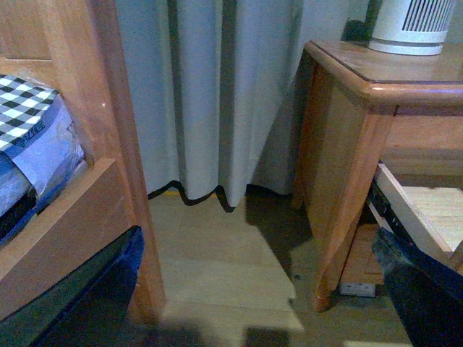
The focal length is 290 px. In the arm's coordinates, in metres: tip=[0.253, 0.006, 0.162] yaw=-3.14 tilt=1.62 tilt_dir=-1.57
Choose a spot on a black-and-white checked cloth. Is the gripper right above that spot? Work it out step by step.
Black-and-white checked cloth: pixel (24, 101)
Where the gripper would land: below the picture
Offset right in the picture ≈ -0.228 m
Offset up in the picture ≈ 0.227 m
Picture right, in the arm's axes = (cos(yaw), sin(yaw)) = (cos(-3.14), sin(-3.14)) = (-1.000, -0.002)
Picture up, in the arm's axes = (-sin(yaw), cos(yaw)) = (0.002, -1.000)
Move = offset right × picture right + offset up × picture up = -0.228 × (-1.000, -0.002) + 0.227 × (0.002, -1.000) = (0.228, -0.227) m
New position = tip + move = (0.253, 0.006) + (0.228, -0.227) = (0.481, -0.221) m
Distance to move = √(0.228² + (-0.227)²) = 0.322 m
Lined up (within 0.02 m)? 0.322 ≥ 0.02, so no
